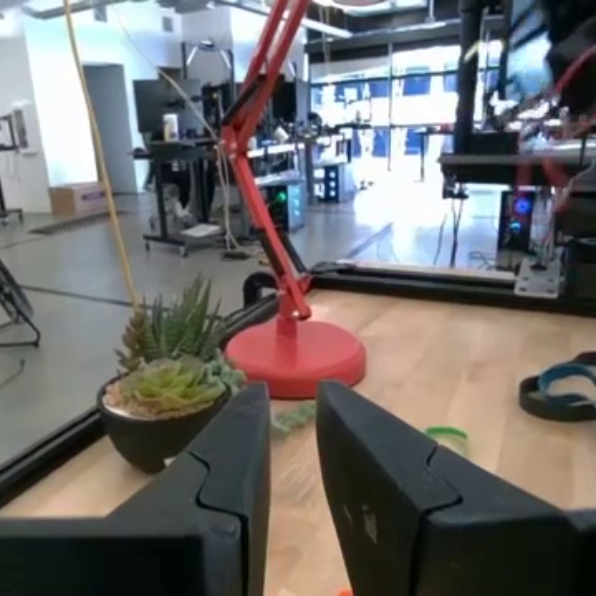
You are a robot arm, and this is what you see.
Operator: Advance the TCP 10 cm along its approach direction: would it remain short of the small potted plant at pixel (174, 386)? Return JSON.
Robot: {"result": true}
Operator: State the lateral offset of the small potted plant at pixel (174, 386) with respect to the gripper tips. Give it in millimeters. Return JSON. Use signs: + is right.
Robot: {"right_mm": -57}
